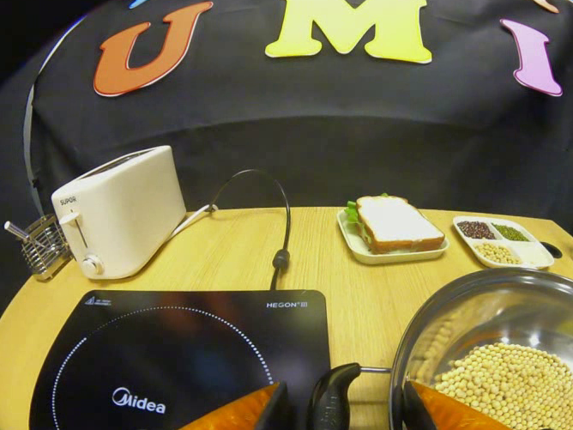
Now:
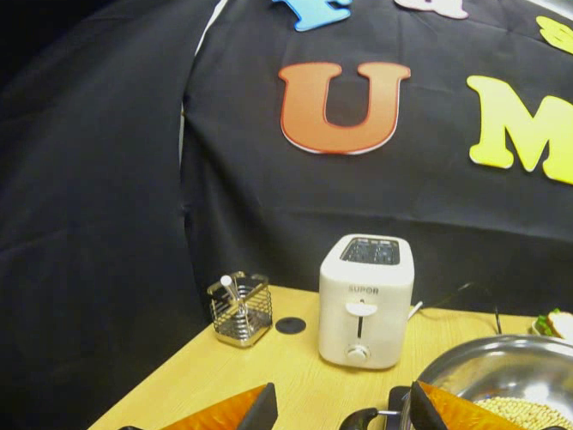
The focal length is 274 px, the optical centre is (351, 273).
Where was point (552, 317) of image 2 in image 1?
[364, 201]
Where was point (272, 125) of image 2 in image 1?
[89, 87]
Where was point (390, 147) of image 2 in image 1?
[183, 68]
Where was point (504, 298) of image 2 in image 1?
[325, 190]
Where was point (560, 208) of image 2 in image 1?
[394, 86]
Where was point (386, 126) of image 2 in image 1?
[178, 52]
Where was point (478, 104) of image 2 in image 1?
[283, 8]
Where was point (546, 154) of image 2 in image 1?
[371, 37]
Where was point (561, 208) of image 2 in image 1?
[396, 87]
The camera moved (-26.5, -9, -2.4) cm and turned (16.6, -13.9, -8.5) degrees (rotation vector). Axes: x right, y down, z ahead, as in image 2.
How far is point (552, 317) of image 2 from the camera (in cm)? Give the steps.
Match in image 1: (364, 201)
Lens distortion: too large to triangulate
Depth by eye ≈ 42.7 cm
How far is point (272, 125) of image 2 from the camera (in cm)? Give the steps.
Match in image 1: (89, 87)
Lens distortion: too large to triangulate
Depth by eye ≈ 52.5 cm
